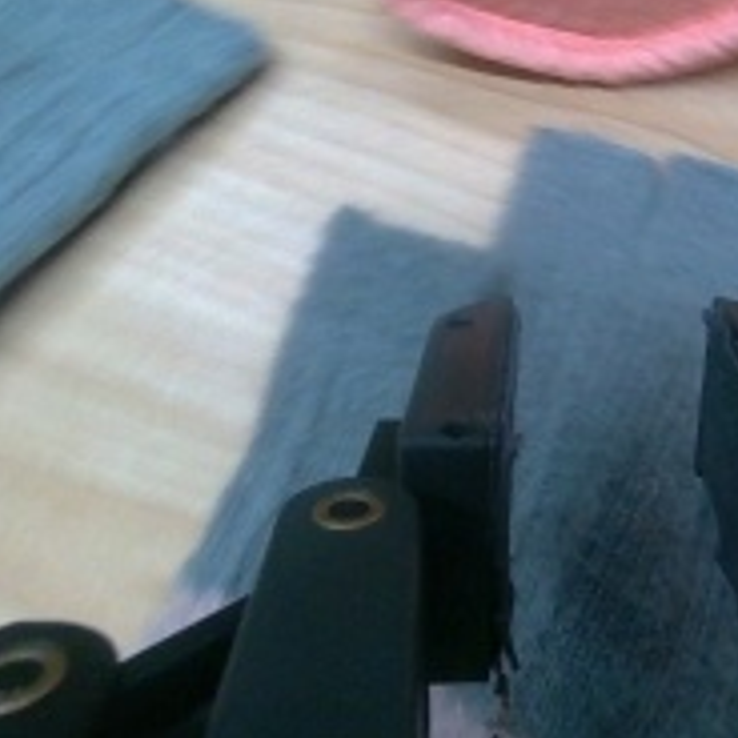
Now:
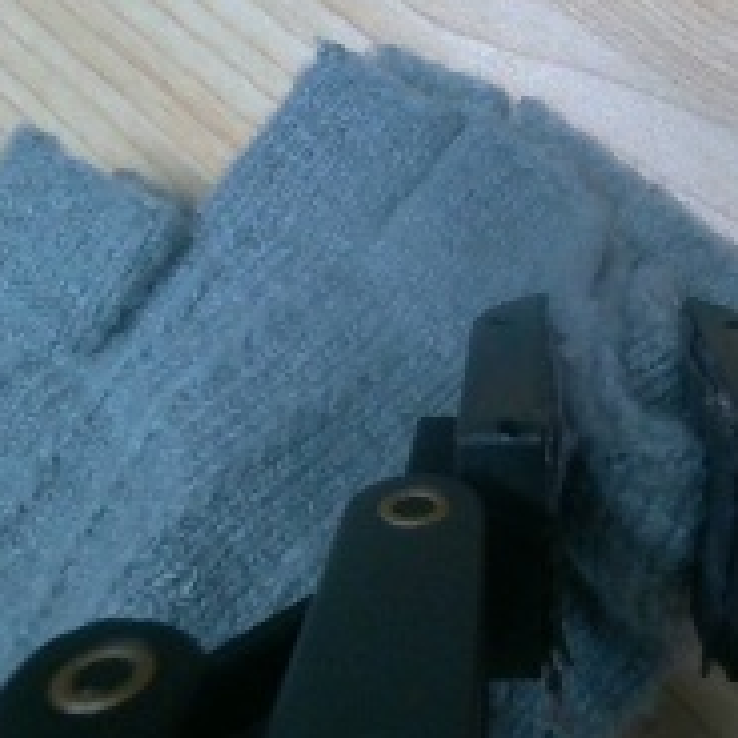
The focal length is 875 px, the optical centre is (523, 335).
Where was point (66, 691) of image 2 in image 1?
on the gripper
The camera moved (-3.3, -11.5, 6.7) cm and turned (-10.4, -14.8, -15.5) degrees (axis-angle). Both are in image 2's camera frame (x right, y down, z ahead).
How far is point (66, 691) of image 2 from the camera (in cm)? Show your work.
In image 1: it moves with the camera, so can't triangulate
Estimated depth ~ 5.5 cm
